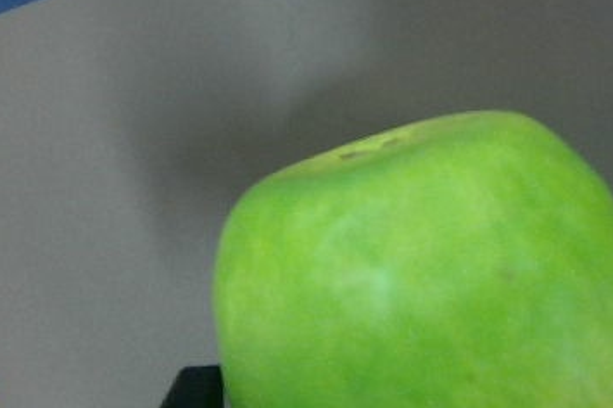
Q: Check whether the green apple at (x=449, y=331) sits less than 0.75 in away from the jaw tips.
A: No.
